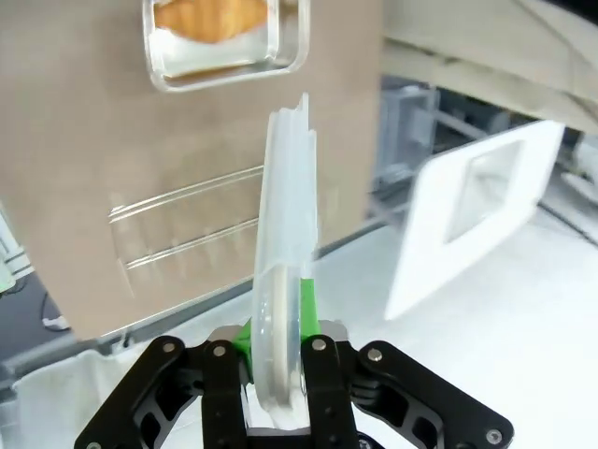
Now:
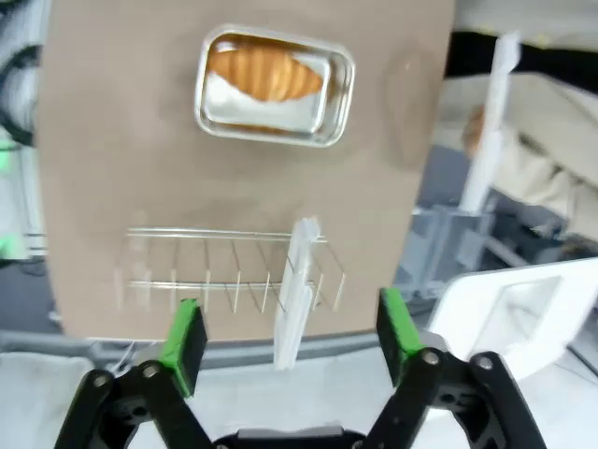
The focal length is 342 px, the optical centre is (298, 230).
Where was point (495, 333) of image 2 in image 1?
[470, 205]
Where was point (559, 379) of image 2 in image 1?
[536, 234]
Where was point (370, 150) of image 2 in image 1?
[328, 62]
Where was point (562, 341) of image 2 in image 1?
[533, 200]
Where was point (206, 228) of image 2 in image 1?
[189, 185]
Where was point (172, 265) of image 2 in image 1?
[168, 232]
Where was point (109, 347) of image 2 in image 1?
hidden
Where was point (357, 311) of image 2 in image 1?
[347, 217]
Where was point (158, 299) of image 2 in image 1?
[162, 269]
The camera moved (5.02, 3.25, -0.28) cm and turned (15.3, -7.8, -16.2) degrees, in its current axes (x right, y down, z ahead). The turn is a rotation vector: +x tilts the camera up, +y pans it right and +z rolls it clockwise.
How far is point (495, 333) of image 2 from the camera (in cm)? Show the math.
Match in image 1: (470, 205)
Lens distortion: too large to triangulate
Depth ≈ 87.4 cm
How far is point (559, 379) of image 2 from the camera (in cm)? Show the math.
Match in image 1: (536, 234)
Lens distortion: too large to triangulate
Depth ≈ 174.1 cm
